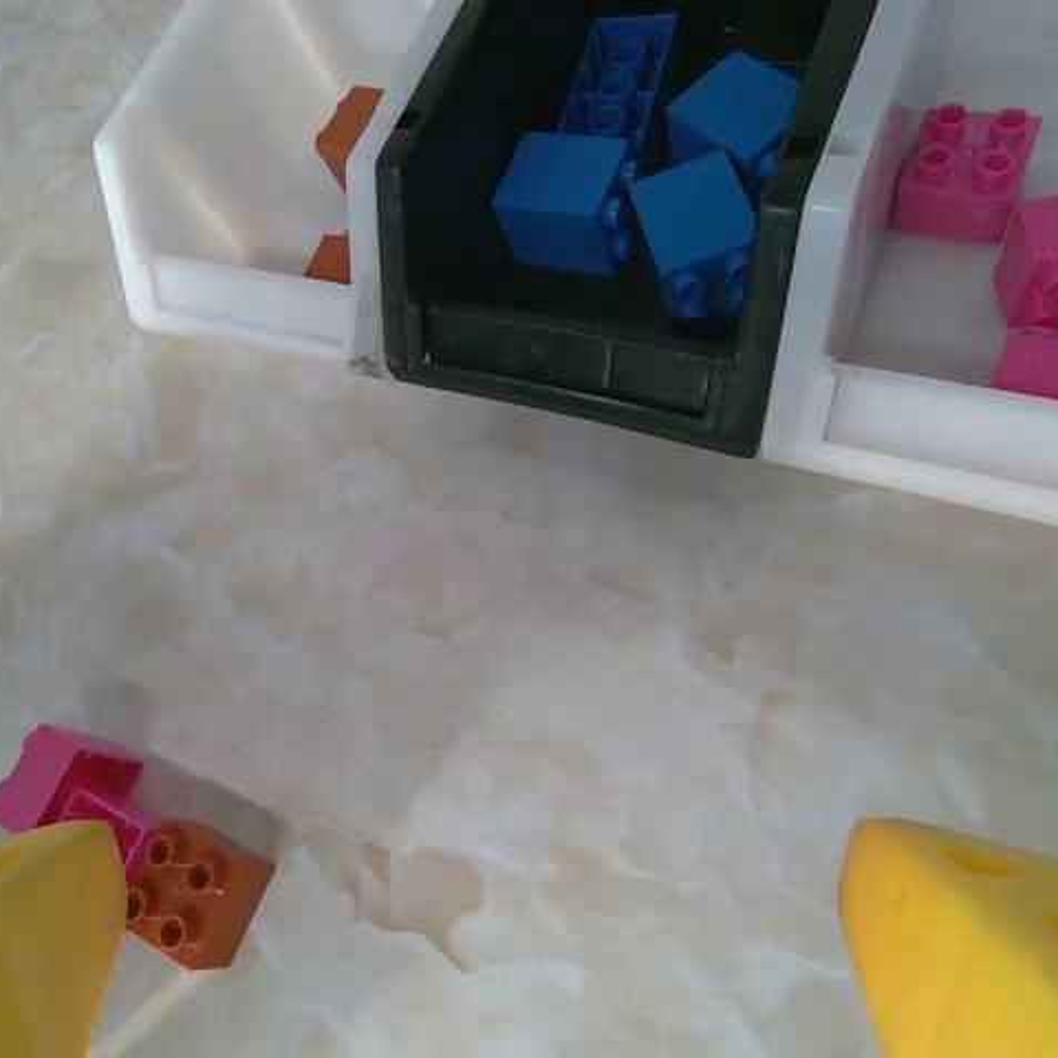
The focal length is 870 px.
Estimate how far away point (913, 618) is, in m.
0.23
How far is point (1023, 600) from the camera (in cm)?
22.4
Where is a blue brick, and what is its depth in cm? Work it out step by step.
Location: (695, 214)
Edge pixels: (679, 166), (728, 314)
Size in the image = sqrt((728 - 679)^2 + (314 - 166)^2) = 156 px
Physical size: about 4.9 cm
Depth = focal length * physical size / size in the image = 870 * 4.9 / 156 = 27.3 cm
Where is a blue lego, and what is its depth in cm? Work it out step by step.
Location: (618, 89)
Edge pixels: (580, 62), (661, 89)
Size in the image = sqrt((661 - 580)^2 + (89 - 62)^2) = 85 px
Physical size: about 3.2 cm
Depth = focal length * physical size / size in the image = 870 * 3.2 / 85 = 32.8 cm
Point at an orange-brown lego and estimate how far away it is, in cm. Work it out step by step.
Location: (197, 893)
Edge pixels: (142, 870), (248, 923)
Size in the image = sqrt((248 - 142)^2 + (923 - 870)^2) = 119 px
Physical size: about 3.5 cm
Depth = focal length * physical size / size in the image = 870 * 3.5 / 119 = 25.6 cm
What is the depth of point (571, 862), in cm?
23.5
